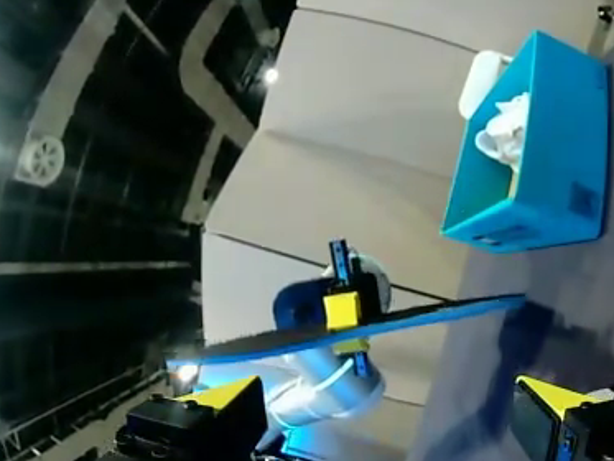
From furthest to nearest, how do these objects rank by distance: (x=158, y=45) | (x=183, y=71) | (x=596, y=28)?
(x=183, y=71) → (x=158, y=45) → (x=596, y=28)

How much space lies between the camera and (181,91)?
4512mm

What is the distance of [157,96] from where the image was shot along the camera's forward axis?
4122 mm

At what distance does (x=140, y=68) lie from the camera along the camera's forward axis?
3671mm

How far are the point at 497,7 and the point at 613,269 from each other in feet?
6.328

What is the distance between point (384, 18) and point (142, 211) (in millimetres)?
4027

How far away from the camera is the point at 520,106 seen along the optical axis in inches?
19.12

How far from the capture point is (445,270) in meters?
1.654

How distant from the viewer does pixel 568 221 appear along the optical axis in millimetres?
339

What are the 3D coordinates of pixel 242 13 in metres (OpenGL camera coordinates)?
(-1.181, 3.303, -4.567)

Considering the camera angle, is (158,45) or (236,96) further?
(236,96)

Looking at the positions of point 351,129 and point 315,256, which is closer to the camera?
point 315,256

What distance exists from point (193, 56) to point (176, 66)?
272mm

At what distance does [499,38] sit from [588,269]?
184.5 centimetres

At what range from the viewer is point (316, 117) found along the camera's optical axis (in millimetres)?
1983

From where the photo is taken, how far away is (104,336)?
13.583 ft

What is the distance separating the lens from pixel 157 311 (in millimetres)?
5186

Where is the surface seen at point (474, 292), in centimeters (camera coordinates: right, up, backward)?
(40.5, -15.0, -76.3)

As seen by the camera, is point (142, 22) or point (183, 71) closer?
point (142, 22)

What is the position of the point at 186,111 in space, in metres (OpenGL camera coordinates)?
(-1.858, 1.755, -4.759)

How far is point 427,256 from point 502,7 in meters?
1.541

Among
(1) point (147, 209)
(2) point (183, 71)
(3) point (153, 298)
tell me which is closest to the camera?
(2) point (183, 71)

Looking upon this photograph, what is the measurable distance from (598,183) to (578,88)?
0.150 m
